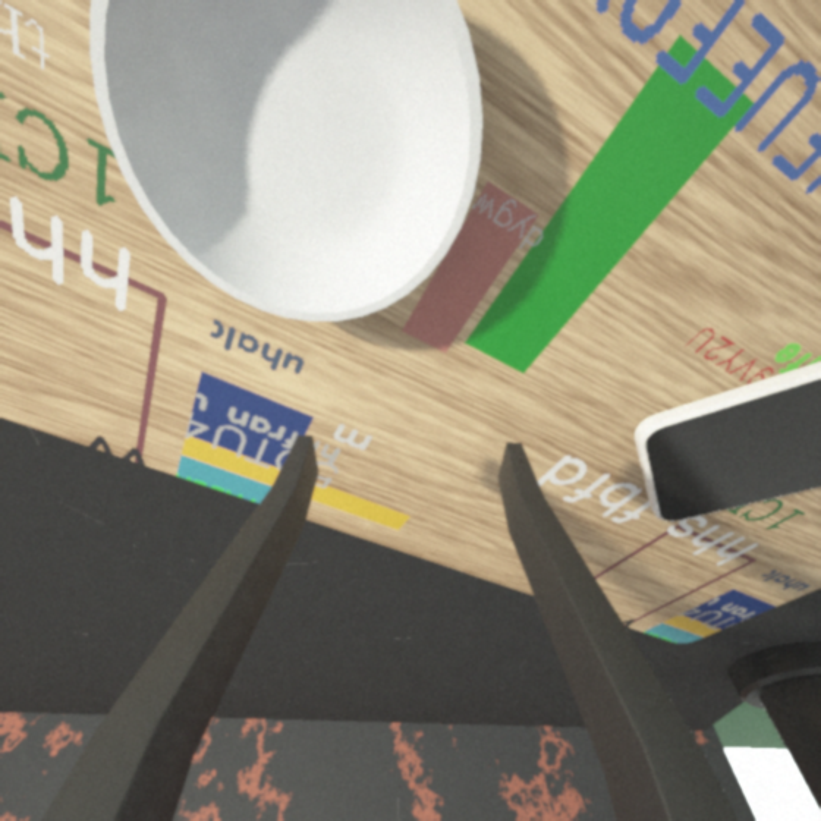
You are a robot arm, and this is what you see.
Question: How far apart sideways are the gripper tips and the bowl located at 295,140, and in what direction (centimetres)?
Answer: Roughly 3.4 centimetres left for the bowl located at 295,140.

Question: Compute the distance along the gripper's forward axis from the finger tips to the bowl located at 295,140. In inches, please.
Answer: 1.8 inches.

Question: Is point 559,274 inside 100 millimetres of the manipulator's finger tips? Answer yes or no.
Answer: yes

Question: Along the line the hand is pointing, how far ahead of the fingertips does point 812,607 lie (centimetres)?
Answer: It's 4.3 centimetres.

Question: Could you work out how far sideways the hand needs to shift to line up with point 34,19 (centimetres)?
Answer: Should be 10.0 centimetres left.

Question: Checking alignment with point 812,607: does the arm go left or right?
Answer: From what I can see, right.

